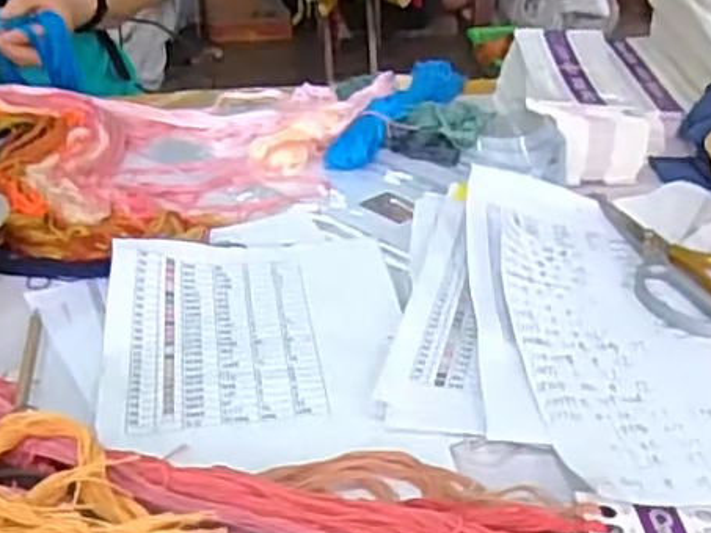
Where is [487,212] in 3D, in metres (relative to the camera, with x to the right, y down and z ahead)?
(0.107, -0.044, 0.747)

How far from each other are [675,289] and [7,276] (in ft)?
1.642

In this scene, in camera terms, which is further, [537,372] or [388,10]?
[388,10]

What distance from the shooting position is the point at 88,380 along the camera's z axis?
1.959ft

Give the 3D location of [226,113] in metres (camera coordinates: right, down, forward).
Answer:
(-0.133, -0.158, 0.974)

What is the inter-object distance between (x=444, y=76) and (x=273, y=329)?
500mm

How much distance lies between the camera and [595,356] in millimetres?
613

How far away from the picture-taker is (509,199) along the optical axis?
2.517ft

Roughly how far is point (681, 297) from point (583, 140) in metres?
0.217

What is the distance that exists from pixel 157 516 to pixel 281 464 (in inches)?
3.66

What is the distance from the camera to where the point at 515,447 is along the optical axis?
21.11 inches

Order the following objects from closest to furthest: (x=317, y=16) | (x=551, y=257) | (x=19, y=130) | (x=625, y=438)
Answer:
(x=625, y=438) < (x=551, y=257) < (x=19, y=130) < (x=317, y=16)

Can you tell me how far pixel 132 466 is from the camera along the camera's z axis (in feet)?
1.634

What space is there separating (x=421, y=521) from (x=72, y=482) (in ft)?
0.589

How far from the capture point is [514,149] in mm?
893

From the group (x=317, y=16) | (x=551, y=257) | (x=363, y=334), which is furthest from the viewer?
(x=317, y=16)

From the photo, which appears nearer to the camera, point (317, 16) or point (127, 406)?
point (127, 406)

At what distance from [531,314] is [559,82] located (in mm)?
285

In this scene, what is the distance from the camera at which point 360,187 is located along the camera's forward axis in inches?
33.21

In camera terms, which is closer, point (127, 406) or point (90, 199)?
point (127, 406)

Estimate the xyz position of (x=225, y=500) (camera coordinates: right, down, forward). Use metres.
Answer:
(-0.067, 0.121, 0.473)

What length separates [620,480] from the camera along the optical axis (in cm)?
50.6

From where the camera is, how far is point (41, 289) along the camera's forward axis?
693 millimetres
